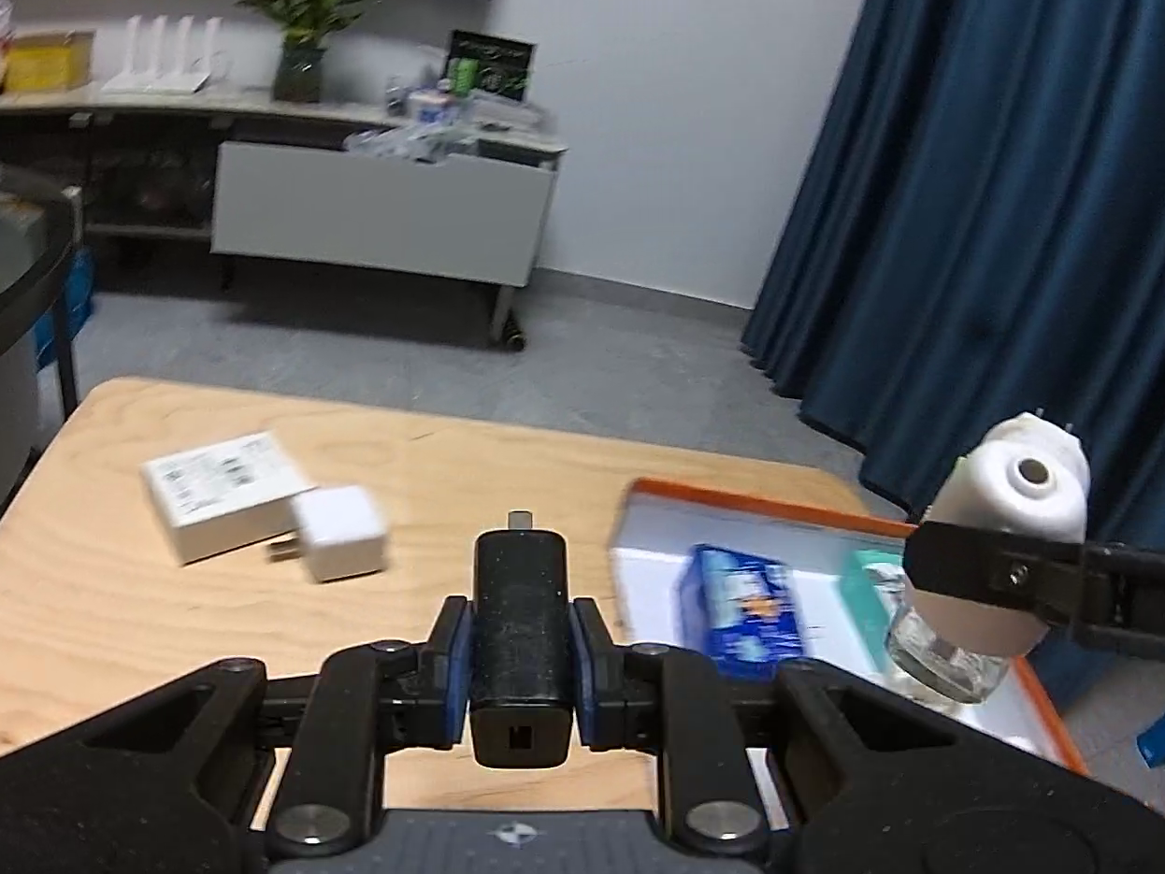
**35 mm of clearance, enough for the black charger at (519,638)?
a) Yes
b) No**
a)

